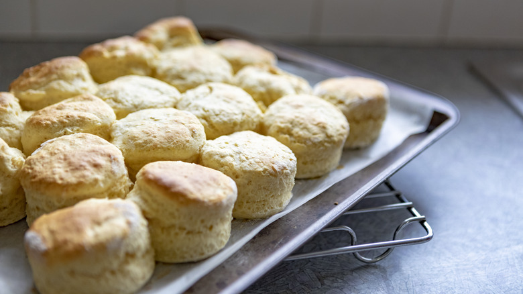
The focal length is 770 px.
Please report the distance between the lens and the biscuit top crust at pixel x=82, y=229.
around 15.6 in
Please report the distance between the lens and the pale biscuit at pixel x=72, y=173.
around 17.1 in
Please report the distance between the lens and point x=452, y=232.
around 21.1 in
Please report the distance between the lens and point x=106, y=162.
around 17.5 in
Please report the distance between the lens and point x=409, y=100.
around 25.3 in
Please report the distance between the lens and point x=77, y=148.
around 17.8 in
